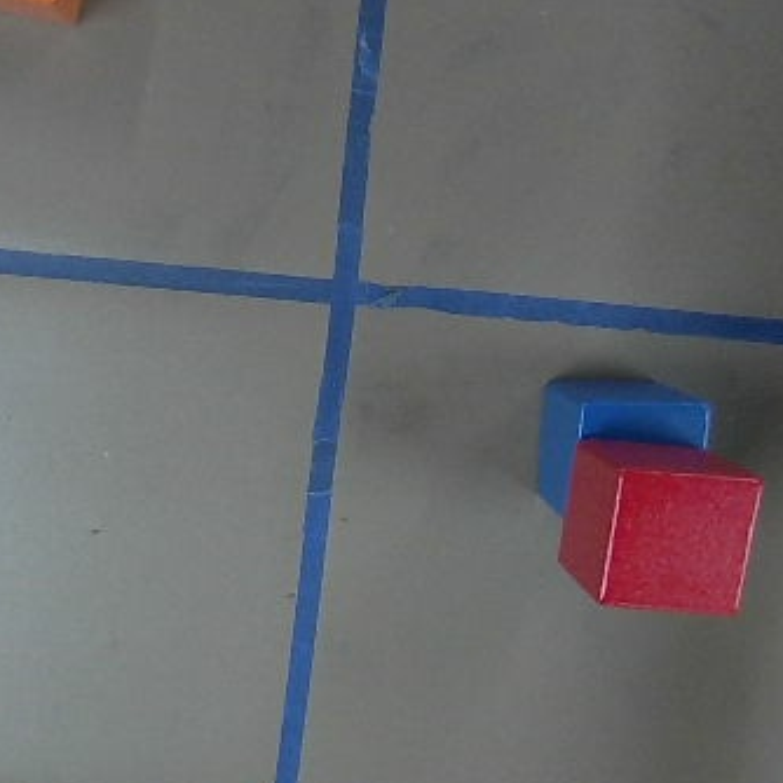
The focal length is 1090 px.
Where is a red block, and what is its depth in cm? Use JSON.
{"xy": [657, 526], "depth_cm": 36.2}
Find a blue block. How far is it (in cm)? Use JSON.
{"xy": [580, 409], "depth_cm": 40.2}
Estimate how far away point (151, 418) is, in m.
0.448
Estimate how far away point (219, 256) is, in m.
0.433
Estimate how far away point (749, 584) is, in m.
0.467
